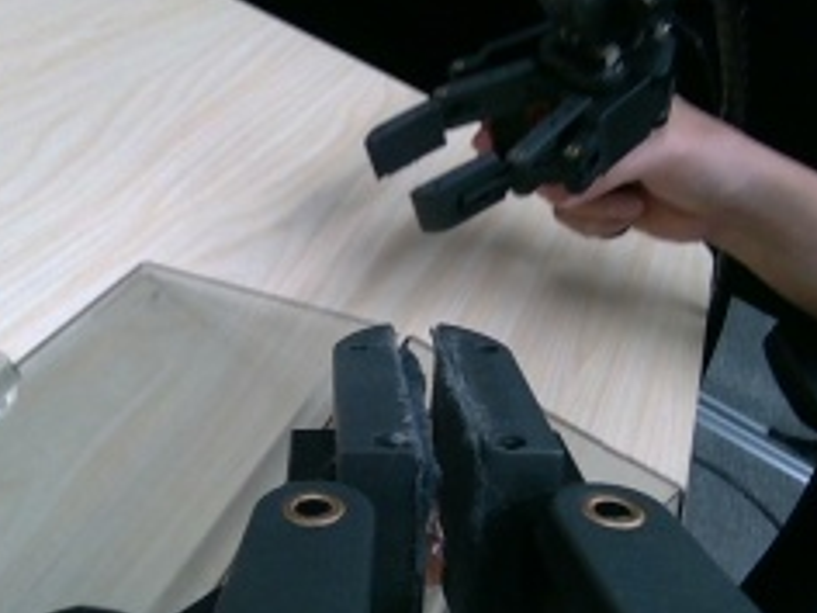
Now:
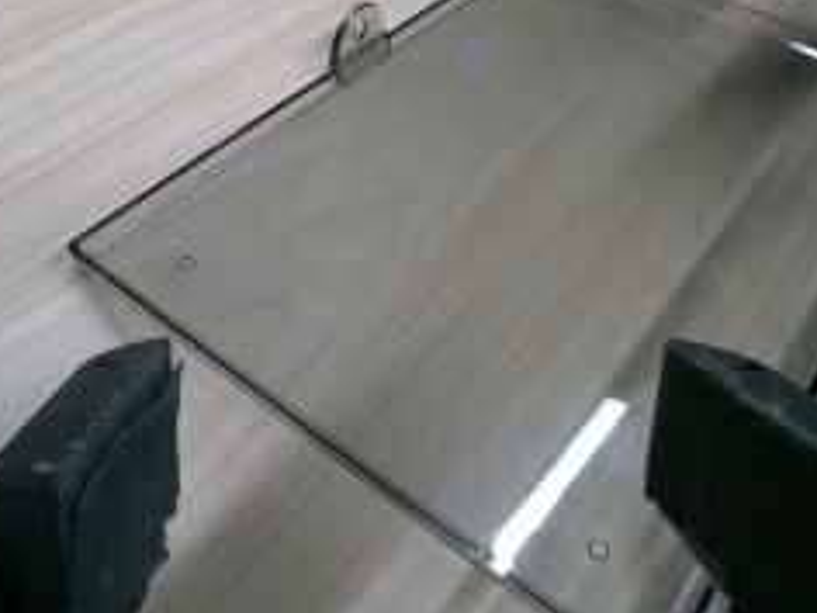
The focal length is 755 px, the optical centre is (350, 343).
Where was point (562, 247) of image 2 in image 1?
[146, 484]
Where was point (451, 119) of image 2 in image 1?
[65, 413]
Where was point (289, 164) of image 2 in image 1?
out of view
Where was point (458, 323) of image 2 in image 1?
[62, 555]
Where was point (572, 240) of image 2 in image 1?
[154, 477]
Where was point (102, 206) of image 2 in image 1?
out of view
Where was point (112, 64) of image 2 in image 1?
out of view
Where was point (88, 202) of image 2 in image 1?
out of view
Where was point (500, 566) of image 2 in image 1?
out of view
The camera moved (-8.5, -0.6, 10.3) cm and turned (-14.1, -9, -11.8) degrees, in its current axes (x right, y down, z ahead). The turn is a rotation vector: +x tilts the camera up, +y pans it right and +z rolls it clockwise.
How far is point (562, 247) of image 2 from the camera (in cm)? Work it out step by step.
Match in image 1: (146, 484)
Lens distortion: small
Without the rotation = (146, 484) rotated by (14.1, 9, 11.8) degrees = (265, 265)
Shift in x = 265 - 562 = -297 px
Pixels from centre = 265 - 350 = -85 px
Depth = (focal length × move right - pixels from centre × move ahead) / shift = (755 × (-8.5) - (-85) × 10.3) / (-297) = (-6417.5 - (-875.5)) / (-297) = -5542 / (-297) = 18.7 cm
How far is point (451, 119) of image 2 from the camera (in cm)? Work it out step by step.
Match in image 1: (65, 413)
Lens distortion: small
Without the rotation = (65, 413) rotated by (14.1, 9, 11.8) degrees = (201, 182)
Shift in x = 201 - 451 = -250 px
Pixels from centre = 201 - 350 = -149 px
Depth = (focal length × move right - pixels from centre × move ahead) / shift = (755 × (-8.5) - (-149) × 10.3) / (-250) = (-6417.5 - (-1534.7)) / (-250) = -4882.8 / (-250) = 19.5 cm
